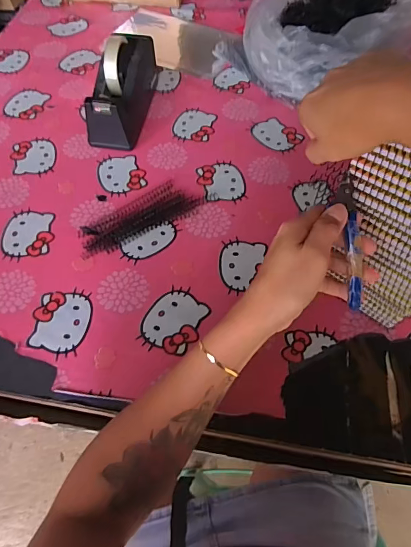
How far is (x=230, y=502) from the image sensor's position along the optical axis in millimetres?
584

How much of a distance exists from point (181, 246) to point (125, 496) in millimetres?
324

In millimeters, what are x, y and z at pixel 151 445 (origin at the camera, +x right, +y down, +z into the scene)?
(-43, 137, 332)

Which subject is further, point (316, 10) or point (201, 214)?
point (316, 10)

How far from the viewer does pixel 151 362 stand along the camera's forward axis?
49.0 cm

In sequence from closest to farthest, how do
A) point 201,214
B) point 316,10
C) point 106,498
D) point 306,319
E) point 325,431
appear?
1. point 106,498
2. point 325,431
3. point 306,319
4. point 201,214
5. point 316,10

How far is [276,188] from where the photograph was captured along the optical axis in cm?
62.1

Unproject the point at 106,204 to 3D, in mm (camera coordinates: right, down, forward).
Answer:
(-153, -109, 608)

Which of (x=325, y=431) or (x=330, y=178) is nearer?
(x=330, y=178)

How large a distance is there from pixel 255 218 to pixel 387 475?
1.177ft

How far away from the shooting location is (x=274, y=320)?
1.041 ft

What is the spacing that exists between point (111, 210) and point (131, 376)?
255 millimetres

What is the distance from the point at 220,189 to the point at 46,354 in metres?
0.343

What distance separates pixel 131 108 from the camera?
0.644 m

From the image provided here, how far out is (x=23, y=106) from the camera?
0.726 m

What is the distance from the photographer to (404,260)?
0.392 meters

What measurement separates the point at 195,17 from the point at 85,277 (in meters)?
0.703

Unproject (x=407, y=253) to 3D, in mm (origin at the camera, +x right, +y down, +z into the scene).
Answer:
(198, -21, 383)

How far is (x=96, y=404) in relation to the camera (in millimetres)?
475

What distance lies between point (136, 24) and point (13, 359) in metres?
0.790

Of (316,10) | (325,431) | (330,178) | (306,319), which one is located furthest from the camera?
(316,10)

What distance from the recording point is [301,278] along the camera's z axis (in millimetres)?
314

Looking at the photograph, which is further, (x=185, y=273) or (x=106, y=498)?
(x=185, y=273)
